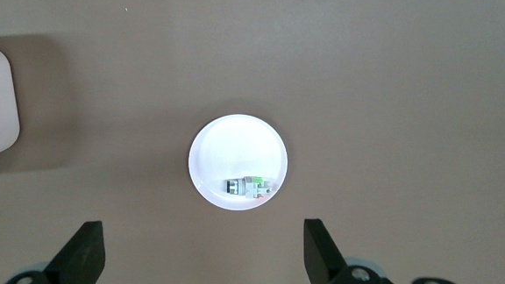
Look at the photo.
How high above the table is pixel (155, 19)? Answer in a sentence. Pixel (155, 19) is 0 millimetres above the table.
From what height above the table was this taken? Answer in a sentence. The lens's height over the table is 632 millimetres.
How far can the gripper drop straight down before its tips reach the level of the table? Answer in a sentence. The fingertips are 477 millimetres off the table.
